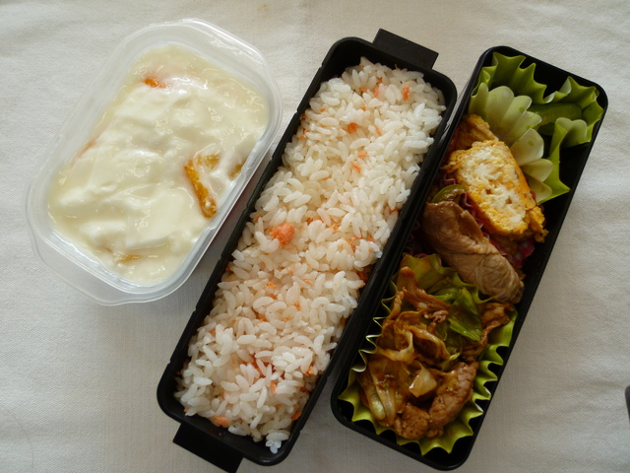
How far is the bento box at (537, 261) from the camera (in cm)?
22.9
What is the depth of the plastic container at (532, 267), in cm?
22.9
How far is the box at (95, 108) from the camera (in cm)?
23.6
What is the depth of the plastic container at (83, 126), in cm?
23.6
